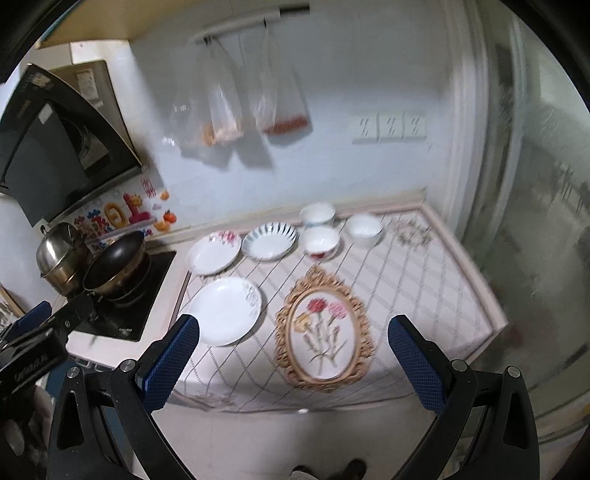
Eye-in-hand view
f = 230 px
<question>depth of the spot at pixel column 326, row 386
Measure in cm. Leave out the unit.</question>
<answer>40.6</answer>
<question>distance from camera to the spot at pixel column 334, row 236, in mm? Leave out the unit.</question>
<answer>631</answer>
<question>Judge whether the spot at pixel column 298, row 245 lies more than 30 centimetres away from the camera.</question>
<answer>Yes.</answer>
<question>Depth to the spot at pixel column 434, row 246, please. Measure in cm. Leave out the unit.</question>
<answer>58.7</answer>
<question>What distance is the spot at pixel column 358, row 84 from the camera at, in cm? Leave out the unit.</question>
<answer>49.8</answer>
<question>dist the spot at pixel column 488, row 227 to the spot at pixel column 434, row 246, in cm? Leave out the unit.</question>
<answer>21.4</answer>
